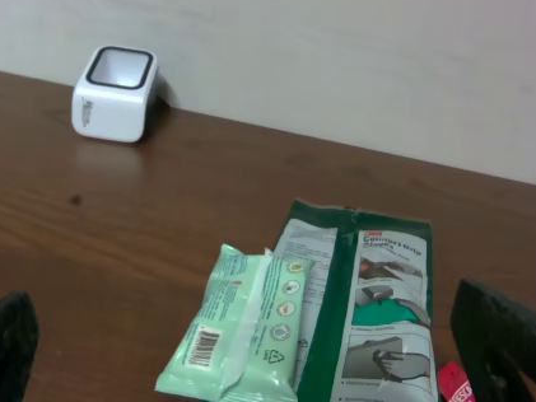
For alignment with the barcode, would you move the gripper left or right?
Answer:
left
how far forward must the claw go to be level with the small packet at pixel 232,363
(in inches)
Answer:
Looks like 4 in.
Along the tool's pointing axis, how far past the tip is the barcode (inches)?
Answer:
Close to 5 in.
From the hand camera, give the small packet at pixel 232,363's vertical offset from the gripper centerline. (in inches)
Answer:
Just 5 in down.
